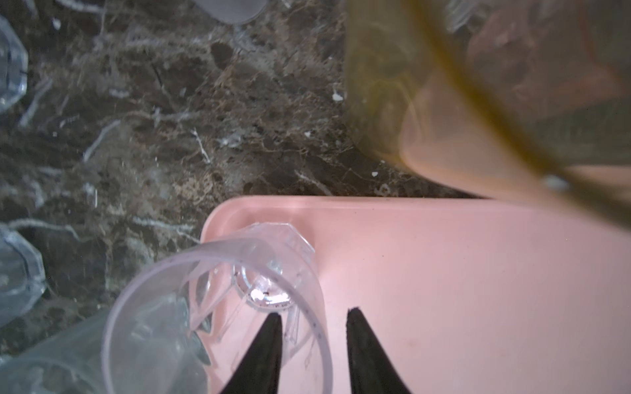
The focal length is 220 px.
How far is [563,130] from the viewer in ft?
0.493

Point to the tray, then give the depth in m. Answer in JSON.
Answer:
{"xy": [444, 273], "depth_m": 0.161}

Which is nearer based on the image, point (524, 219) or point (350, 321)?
point (350, 321)

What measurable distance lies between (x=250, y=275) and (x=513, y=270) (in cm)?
18.9

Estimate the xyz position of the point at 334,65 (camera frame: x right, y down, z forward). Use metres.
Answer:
(0.013, -0.085, 0.153)

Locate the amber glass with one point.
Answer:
[375,85]

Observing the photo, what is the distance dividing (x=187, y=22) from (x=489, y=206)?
241mm

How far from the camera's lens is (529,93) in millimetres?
149

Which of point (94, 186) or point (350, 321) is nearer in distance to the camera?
point (350, 321)

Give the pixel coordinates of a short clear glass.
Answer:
[238, 273]

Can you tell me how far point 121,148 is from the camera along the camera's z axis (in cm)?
16.7

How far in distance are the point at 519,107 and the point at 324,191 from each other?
0.465 ft

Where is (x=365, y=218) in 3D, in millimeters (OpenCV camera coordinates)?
(36, 15, 159)

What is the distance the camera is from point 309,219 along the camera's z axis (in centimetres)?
16.1

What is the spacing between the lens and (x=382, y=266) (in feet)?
0.532

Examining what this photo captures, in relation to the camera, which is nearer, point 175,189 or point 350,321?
point 350,321

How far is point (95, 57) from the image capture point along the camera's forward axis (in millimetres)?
160

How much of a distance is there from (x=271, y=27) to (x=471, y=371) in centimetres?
27.6

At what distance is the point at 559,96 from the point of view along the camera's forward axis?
0.148m

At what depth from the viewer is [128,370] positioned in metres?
0.087
